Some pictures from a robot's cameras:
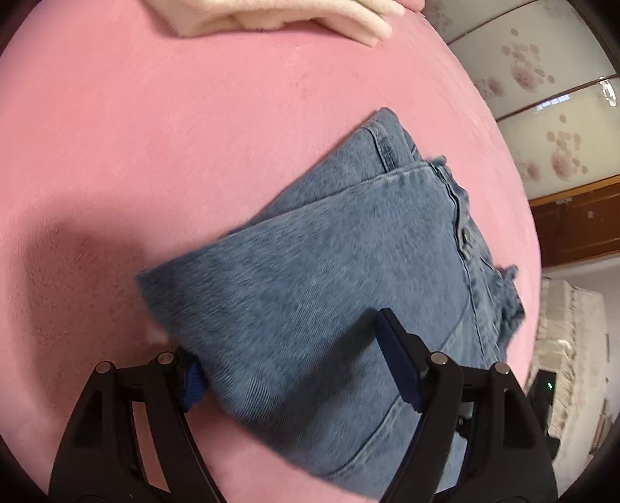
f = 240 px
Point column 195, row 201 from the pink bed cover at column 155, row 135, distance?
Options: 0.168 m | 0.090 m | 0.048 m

0.048 m

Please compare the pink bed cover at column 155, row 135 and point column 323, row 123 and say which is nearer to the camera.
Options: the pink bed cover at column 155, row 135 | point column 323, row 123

the pink bed cover at column 155, row 135

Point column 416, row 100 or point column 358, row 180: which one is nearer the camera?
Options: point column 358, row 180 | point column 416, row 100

point column 358, row 180

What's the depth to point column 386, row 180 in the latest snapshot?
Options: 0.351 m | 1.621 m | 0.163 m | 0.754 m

0.163 m

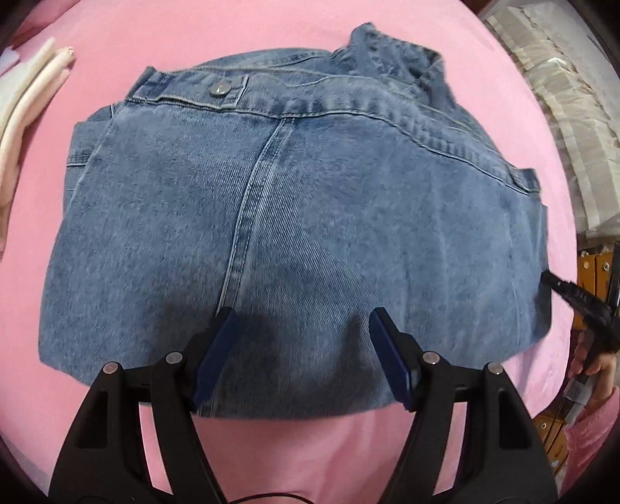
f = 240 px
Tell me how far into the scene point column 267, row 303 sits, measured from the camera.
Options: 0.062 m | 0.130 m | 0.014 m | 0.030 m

0.130 m

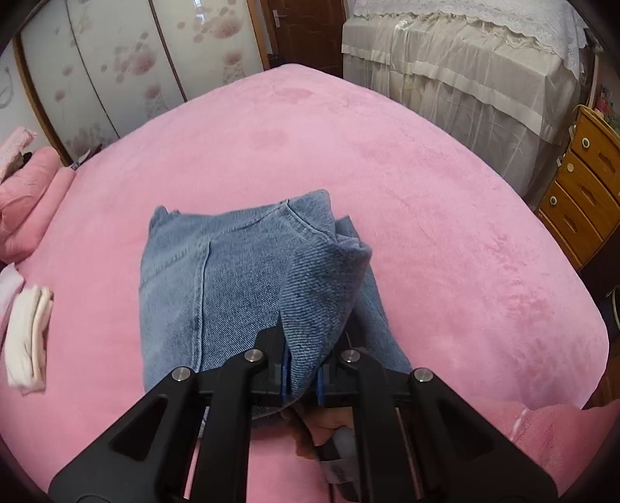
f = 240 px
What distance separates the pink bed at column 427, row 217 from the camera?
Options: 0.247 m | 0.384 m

0.384 m

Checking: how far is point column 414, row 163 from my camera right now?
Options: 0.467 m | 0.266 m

0.467 m

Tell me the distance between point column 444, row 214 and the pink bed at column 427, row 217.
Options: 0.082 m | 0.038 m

0.038 m

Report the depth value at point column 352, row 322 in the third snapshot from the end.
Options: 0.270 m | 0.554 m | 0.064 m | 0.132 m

0.132 m

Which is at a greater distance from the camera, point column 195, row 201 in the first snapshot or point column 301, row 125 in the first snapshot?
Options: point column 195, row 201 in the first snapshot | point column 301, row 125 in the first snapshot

point column 301, row 125 in the first snapshot

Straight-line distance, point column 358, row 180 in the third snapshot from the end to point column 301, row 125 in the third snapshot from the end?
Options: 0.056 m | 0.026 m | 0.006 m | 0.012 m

0.056 m

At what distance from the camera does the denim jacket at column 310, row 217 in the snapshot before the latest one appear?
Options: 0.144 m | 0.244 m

0.144 m

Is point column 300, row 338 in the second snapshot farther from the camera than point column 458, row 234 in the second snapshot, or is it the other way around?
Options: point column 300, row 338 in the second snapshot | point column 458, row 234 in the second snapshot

point column 458, row 234 in the second snapshot

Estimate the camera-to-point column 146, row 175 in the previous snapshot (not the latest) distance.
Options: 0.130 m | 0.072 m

0.130 m

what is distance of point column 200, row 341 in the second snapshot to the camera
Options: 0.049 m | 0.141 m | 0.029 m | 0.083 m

0.083 m

